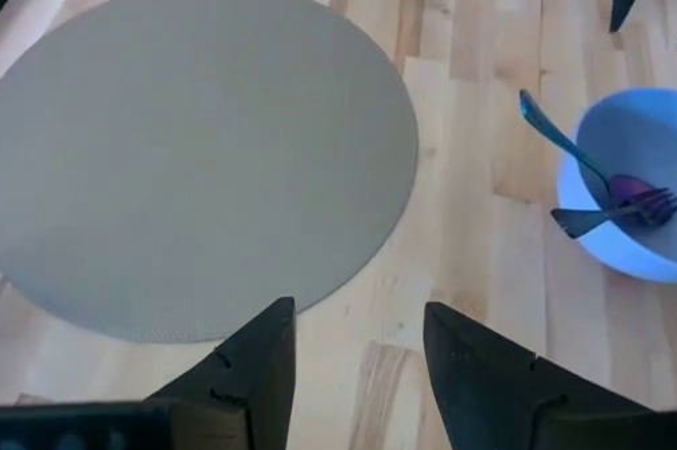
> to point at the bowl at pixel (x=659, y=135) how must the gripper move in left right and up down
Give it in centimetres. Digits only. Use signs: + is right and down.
+25.3, -2.1
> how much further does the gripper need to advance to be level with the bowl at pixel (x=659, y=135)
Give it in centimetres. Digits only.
25.3
